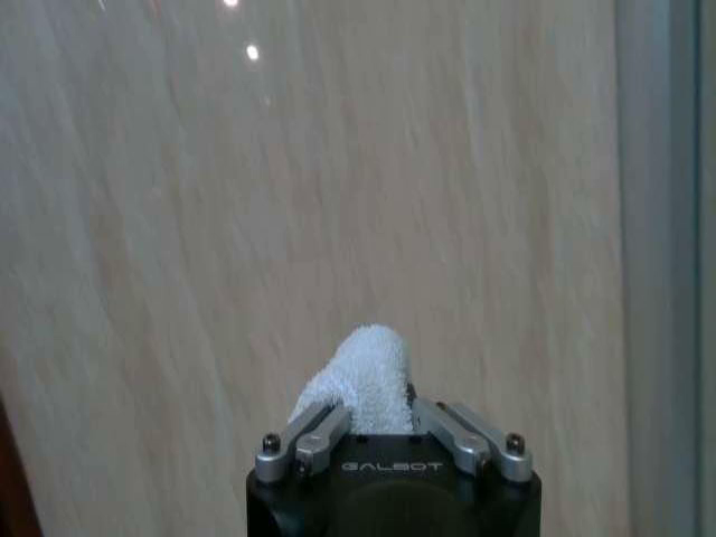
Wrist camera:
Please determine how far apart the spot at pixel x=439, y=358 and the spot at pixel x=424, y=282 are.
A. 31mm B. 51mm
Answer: B. 51mm
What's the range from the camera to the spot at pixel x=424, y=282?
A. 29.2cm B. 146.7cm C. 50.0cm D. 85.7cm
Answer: A. 29.2cm
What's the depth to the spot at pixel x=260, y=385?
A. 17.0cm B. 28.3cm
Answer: B. 28.3cm
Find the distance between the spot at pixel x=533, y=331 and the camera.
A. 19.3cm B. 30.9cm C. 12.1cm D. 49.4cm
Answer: B. 30.9cm
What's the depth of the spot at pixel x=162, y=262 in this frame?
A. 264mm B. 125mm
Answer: A. 264mm
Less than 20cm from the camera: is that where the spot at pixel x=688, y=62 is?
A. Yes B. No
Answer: B. No
